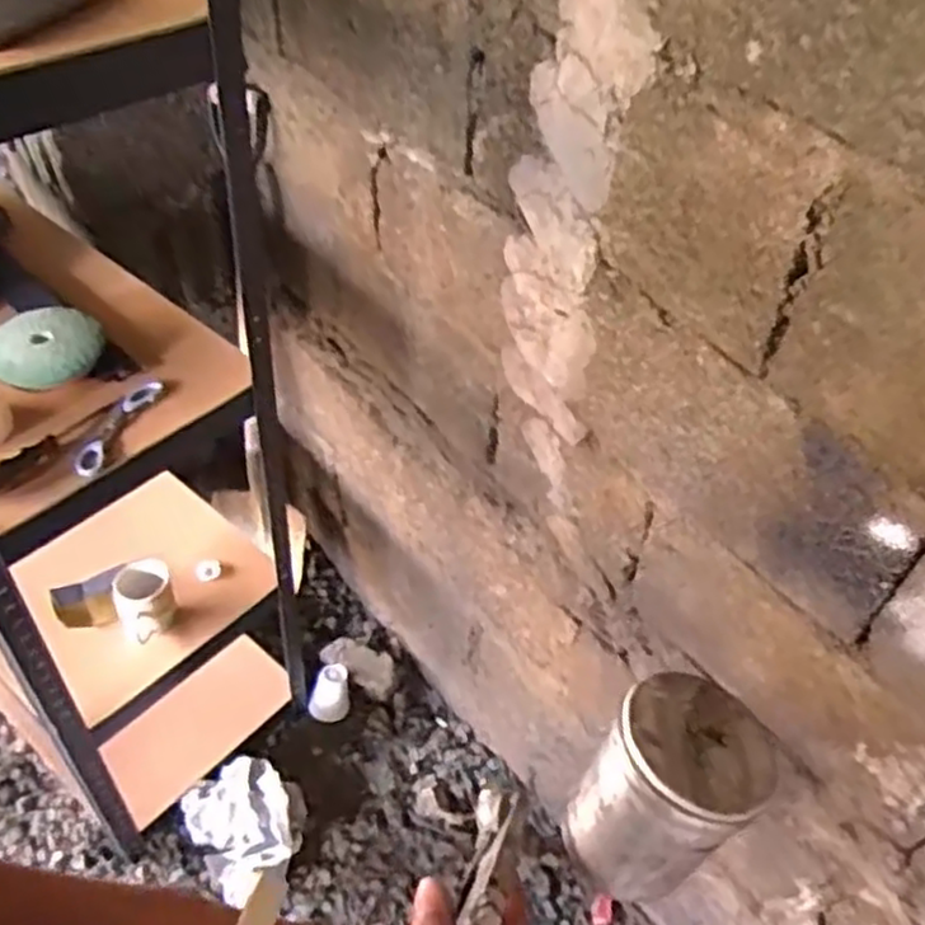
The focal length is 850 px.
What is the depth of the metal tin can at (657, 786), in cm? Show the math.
Edges: (727, 690), (616, 901)
Real size ~ 12.5 cm
Size in the image = sqrt((727 - 616)**2 + (901 - 690)**2) = 238 px
Distance = focal length * real size / size in the image = 850 * 12.5 / 238 = 44.6 cm
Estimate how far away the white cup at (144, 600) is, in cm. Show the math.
Edges: (143, 558), (143, 643)
Real size ~ 12.6 cm
Size in the image = 643 - 558 = 85 px
Distance = focal length * real size / size in the image = 850 * 12.6 / 85 = 126.0 cm
